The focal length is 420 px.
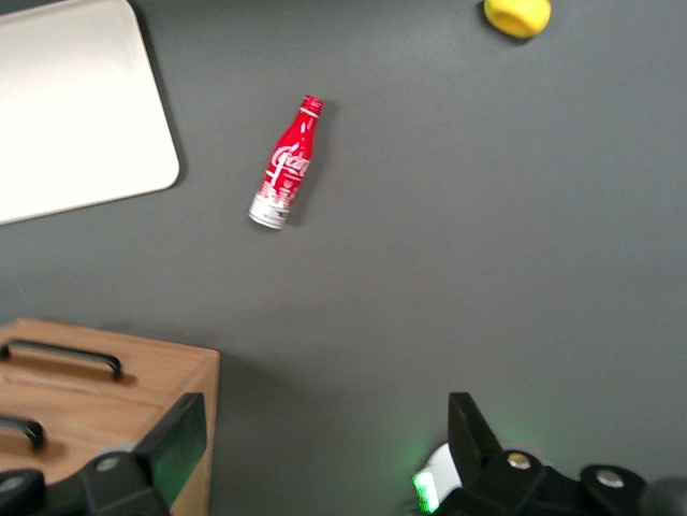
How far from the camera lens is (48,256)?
0.656 metres

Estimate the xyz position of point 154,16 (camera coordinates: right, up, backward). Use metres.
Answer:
(-0.270, 0.336, -0.568)

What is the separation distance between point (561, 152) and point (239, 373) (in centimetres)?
61.2

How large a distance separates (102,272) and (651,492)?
73.6 cm

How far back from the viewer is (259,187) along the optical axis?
62.2cm

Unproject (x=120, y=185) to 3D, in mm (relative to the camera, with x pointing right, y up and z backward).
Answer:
(-346, 111, -623)

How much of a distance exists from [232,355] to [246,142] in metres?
0.345

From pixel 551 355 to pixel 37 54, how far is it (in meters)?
0.900

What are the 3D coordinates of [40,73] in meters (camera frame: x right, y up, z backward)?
(-0.443, 0.266, -0.589)

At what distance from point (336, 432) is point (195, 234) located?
41.1 centimetres

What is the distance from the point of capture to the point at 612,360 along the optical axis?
0.674 m

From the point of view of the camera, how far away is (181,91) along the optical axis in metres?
0.591

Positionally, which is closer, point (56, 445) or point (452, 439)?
point (452, 439)

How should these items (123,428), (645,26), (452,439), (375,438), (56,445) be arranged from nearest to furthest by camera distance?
(452,439) → (56,445) → (123,428) → (645,26) → (375,438)

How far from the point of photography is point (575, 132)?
59.0 cm

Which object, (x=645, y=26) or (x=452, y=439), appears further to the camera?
(x=645, y=26)

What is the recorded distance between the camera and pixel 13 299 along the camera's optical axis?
675mm

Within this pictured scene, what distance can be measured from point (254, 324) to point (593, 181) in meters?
0.563

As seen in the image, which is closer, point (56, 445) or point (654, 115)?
point (56, 445)

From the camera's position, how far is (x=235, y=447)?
2.403ft

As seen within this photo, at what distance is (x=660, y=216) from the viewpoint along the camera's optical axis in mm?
616

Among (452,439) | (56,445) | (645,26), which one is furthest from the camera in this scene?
(645,26)

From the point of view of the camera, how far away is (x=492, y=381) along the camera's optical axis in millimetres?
688
